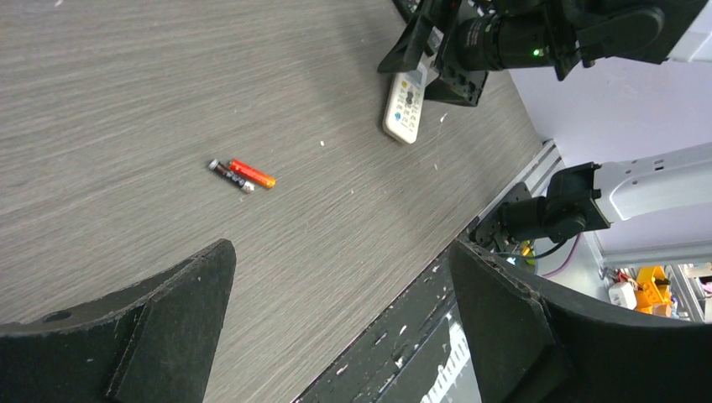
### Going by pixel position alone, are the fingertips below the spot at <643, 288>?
No.

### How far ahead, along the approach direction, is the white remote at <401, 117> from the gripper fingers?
Something like 28.7 centimeters.

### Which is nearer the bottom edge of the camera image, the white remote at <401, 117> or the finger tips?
The finger tips are closer to the bottom edge than the white remote at <401, 117>.

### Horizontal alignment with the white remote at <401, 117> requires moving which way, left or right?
Right, as far as I can tell.

